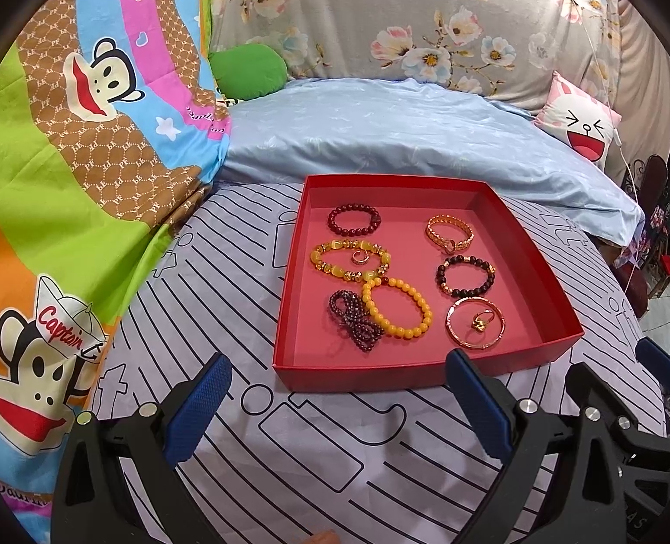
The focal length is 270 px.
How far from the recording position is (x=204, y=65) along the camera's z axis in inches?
21.23

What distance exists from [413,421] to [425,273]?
14.7cm

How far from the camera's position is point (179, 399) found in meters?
0.071

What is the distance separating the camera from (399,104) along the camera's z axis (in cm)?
66.1

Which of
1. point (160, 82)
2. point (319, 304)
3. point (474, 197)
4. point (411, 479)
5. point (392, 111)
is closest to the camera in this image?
point (411, 479)

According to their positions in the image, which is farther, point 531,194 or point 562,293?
point 531,194

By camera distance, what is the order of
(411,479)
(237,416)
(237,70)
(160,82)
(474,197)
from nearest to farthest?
1. (411,479)
2. (237,416)
3. (474,197)
4. (160,82)
5. (237,70)

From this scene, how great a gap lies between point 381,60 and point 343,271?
1.104 m

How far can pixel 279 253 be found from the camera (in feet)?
0.940

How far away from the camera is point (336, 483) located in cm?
13.5

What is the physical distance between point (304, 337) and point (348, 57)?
1.166 m

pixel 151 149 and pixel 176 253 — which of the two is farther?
pixel 151 149

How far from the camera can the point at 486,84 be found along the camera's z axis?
841 millimetres

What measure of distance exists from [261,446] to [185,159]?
450 mm

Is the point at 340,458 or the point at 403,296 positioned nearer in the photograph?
the point at 340,458

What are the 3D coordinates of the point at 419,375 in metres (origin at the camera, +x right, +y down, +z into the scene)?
(0.054, 0.066, 0.155)

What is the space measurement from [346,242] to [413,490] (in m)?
0.240

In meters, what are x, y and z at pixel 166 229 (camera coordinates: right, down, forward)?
(-0.244, -0.063, 0.327)

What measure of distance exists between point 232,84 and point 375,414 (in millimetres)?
1048

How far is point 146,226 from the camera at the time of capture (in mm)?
285

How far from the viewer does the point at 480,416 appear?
0.239 feet

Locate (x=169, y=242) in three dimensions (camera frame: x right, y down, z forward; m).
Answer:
(-0.238, -0.043, 0.331)

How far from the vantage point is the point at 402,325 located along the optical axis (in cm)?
21.8
